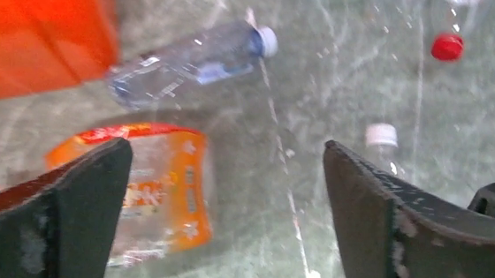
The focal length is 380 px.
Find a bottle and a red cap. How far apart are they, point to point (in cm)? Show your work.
Bottle: at (216, 54), depth ≈ 38.2 cm
Red cap: at (447, 49), depth ≈ 42.1 cm
Difference in the image plane ≈ 25.4 cm
Depth difference = 42.1 − 38.2 = 3.9 cm
Straight-line distance = √(difference in the image plane² + depth difference²) = √(25.4² + 3.9²) = 25.7 cm
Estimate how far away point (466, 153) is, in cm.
43.0
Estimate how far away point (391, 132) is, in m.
0.422
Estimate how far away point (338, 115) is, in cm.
42.5
